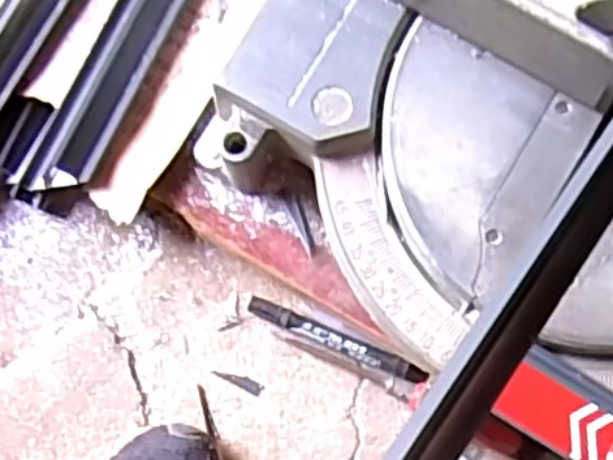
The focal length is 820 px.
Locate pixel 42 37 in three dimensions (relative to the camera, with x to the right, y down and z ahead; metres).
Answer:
(-0.196, -0.140, 0.643)

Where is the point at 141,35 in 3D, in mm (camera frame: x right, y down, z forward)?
(-120, -139, 629)

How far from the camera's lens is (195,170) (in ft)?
2.027

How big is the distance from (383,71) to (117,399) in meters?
0.307

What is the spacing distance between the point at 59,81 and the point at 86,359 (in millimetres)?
206

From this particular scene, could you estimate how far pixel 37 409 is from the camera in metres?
0.614

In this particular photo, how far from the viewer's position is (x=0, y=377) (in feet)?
2.045

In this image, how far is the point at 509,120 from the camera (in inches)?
21.31

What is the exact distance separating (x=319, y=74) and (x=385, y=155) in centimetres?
6.8

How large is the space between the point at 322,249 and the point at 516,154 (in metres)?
0.155

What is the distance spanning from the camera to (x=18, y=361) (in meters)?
0.624

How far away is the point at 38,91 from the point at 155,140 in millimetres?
97

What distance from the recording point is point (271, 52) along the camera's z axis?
0.555m

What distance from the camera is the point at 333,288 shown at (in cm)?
59.5

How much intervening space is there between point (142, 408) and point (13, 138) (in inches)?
8.78

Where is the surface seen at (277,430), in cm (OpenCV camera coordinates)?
(-2.2, 15.2, 60.6)

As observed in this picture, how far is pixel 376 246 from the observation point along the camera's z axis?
1.788 ft

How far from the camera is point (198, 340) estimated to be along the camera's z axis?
2.040ft
